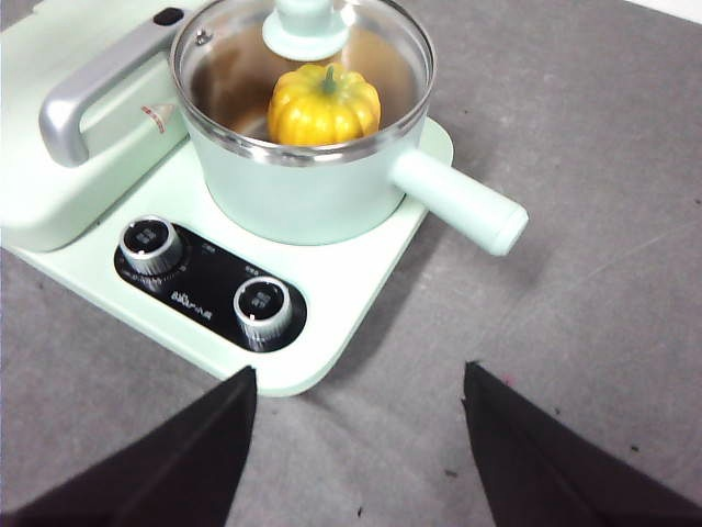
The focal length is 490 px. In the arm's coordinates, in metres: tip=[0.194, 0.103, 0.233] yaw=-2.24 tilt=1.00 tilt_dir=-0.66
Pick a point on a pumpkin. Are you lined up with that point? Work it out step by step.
Pumpkin: pixel (324, 104)
Where the gripper would land if it went straight down: (359, 523)
Error right in the picture ≈ -0.025 m
Error up in the picture ≈ 0.234 m
Picture right, in the arm's axes = (cos(yaw), sin(yaw)) = (cos(-2.24), sin(-2.24)) = (-0.620, -0.784)
Picture up, in the arm's axes = (-sin(yaw), cos(yaw)) = (0.784, -0.620)
Move = error right * picture right + error up * picture up = -0.025 * (-0.620, -0.784) + 0.234 * (0.784, -0.620) = (0.199, -0.125) m
Target = tip + move = (0.194, 0.103) + (0.199, -0.125) = (0.393, -0.022) m
Distance to move = sqrt(0.199^2 + (-0.125)^2) = 0.235 m
Lined up (within 0.02 m)? 0.235 >= 0.02, so no
